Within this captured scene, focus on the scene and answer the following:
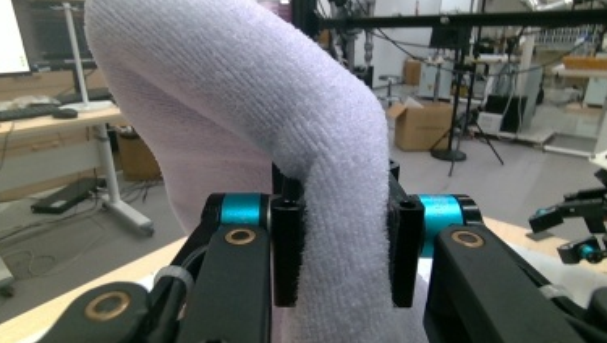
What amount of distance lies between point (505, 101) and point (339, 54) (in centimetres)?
167.8

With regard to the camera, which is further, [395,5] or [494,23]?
[395,5]

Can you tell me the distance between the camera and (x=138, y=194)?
2.172m

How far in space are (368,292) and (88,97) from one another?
1.931m

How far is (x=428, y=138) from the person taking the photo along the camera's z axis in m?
2.939

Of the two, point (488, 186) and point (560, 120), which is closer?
point (488, 186)

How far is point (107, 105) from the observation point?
5.199 feet

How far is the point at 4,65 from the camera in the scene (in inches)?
54.39

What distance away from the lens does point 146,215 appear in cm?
192.6

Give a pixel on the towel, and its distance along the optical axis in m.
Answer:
(263, 109), 0.085 m

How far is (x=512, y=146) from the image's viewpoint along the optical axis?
3061 mm

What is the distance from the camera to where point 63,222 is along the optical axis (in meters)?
1.849

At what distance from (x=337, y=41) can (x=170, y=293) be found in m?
3.920

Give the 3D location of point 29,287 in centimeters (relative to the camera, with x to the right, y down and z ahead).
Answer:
(-108.8, 46.0, 137.6)

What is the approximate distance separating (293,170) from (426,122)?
3.013 metres

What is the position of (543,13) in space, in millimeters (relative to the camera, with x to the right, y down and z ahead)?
(651, -430, 950)

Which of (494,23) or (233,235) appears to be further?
(494,23)

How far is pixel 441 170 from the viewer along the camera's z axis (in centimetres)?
253.9
